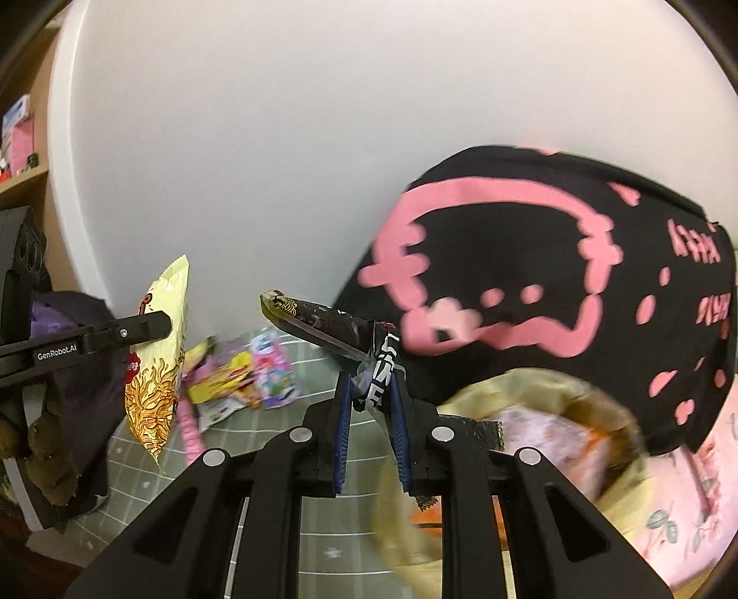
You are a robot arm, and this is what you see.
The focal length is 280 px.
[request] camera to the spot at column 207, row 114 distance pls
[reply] about 26.8 centimetres
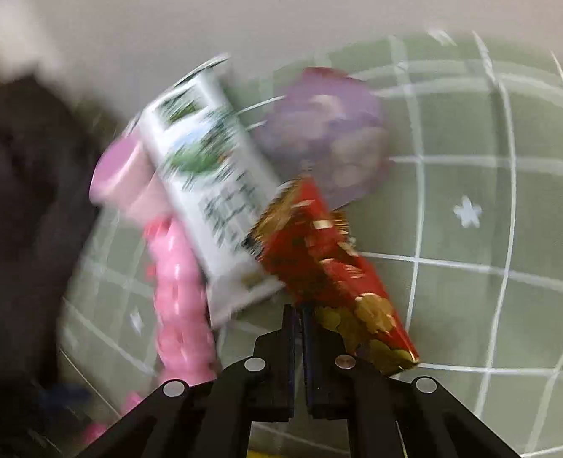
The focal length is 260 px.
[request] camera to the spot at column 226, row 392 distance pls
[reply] about 5.9 centimetres
